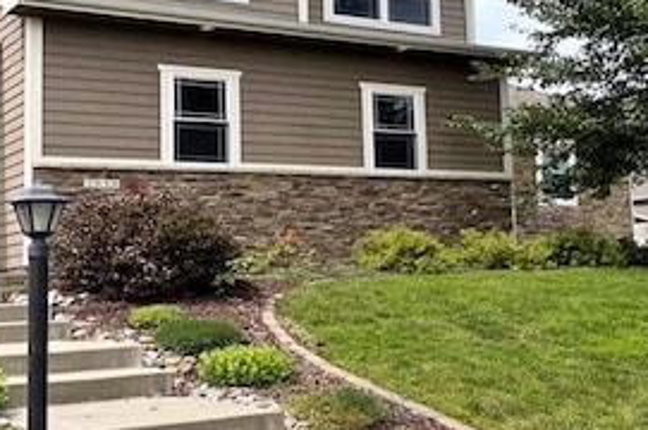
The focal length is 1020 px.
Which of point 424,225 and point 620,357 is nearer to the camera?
point 620,357

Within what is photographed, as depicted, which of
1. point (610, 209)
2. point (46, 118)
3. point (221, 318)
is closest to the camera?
point (221, 318)

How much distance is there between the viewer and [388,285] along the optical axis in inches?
430

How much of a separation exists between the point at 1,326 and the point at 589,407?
187 inches

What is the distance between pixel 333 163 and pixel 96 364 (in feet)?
24.5

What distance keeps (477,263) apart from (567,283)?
203cm

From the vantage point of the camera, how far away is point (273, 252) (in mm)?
13183

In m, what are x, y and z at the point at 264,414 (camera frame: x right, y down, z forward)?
(-0.39, 1.24, 6.57)

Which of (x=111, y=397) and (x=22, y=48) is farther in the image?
(x=22, y=48)

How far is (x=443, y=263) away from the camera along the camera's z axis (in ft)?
43.0

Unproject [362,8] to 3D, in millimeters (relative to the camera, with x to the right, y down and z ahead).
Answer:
(596, -3235, 15941)

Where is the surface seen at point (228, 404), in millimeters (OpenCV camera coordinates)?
(-647, 1254, 6896)

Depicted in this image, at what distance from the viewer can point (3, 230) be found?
488 inches

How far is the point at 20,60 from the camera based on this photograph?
39.5 ft

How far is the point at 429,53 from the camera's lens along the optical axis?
15878 millimetres

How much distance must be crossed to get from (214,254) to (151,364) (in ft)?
7.26

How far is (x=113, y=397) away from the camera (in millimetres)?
7195

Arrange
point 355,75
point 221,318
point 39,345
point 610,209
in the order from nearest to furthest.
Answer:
point 39,345
point 221,318
point 355,75
point 610,209

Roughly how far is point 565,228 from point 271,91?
7.03 metres

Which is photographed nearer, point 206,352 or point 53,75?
point 206,352

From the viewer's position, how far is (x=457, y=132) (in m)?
16.2

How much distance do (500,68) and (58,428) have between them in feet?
36.8

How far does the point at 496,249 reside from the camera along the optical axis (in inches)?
540
